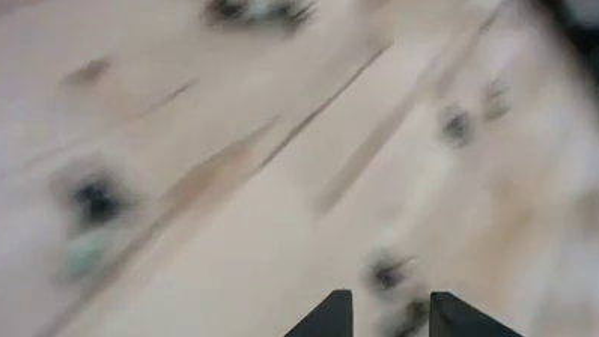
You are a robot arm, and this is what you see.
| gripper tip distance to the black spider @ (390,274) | 7.1 in |
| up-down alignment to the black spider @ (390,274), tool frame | down 2.8 in |
